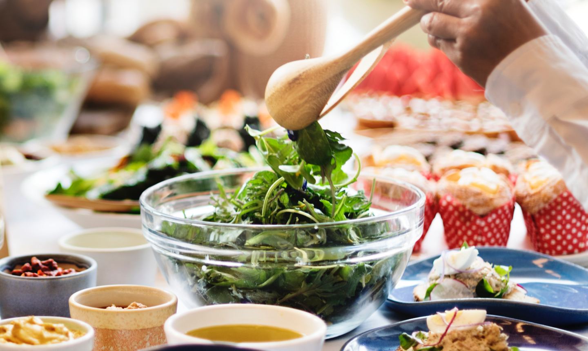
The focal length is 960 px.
Which one's nearer, the glass salad bowl @ x=283, y=250 or the point at x=232, y=204?
A: the point at x=232, y=204
B: the glass salad bowl @ x=283, y=250

B: the glass salad bowl @ x=283, y=250

The appetizer on blue plate @ x=469, y=279 is how far from the camera?
A: 91.5 cm
B: 42.5 cm

A: 91.5 cm

Which would the camera see as farther away: the point at x=580, y=243 or the point at x=320, y=232?
A: the point at x=320, y=232
B: the point at x=580, y=243

B: the point at x=580, y=243

Estimate how far the appetizer on blue plate @ x=469, y=279 lies from the wooden spoon @ x=325, y=74 in the physical scene.
A: 49.7 cm
B: 24.7 cm
C: 201.1 cm
D: 100.0 cm

B: 24.7 cm

If you stretched a string from the glass salad bowl @ x=283, y=250 straight to the point at x=257, y=243, how long would it be?
A: 1.2 cm
B: 2.3 cm

B: 2.3 cm

What distance separates the wooden spoon @ x=325, y=74 from the camera?
A: 83.1 cm
B: 180.4 cm

A: 83.1 cm

Quick one: depth of the point at x=257, y=243?
A: 8.9 cm
B: 82.1 cm
C: 18.7 cm
D: 39.2 cm

B: 82.1 cm

